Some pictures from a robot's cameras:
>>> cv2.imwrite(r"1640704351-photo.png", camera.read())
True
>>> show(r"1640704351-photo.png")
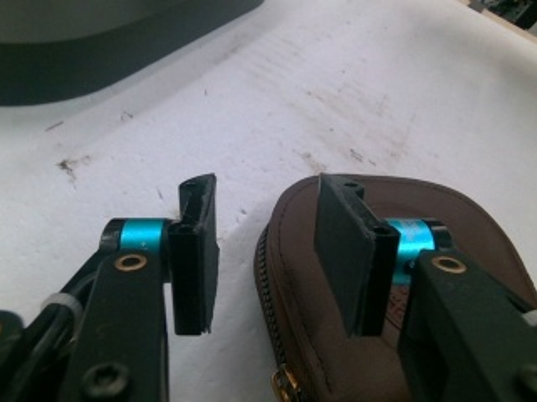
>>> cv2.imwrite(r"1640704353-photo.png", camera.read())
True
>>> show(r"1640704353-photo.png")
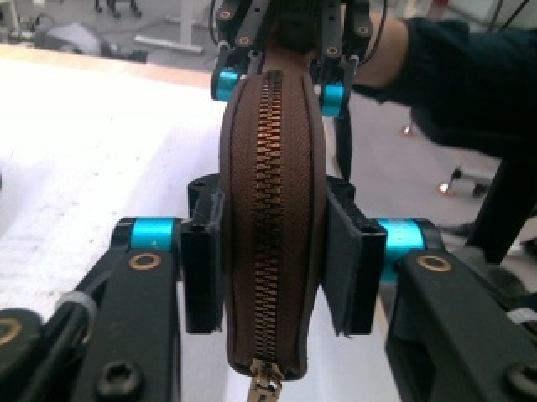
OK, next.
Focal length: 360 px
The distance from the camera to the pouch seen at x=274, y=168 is 9.2 cm.
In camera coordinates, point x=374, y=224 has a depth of 8.2 cm.
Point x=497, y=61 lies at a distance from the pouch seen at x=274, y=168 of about 31.3 cm.
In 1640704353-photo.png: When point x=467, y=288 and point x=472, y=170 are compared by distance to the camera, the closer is point x=467, y=288.
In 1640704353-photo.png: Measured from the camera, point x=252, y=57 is 19.6 cm away.
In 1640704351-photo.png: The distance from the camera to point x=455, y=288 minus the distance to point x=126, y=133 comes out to -9.3 cm.
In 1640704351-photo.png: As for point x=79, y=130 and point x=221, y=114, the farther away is point x=221, y=114.
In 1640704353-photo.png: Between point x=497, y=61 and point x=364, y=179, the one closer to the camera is point x=497, y=61.
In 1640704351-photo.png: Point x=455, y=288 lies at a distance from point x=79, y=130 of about 14.8 cm.
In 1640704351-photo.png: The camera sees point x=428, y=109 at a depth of 26.7 cm.
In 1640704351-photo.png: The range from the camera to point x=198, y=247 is 7.3 cm.
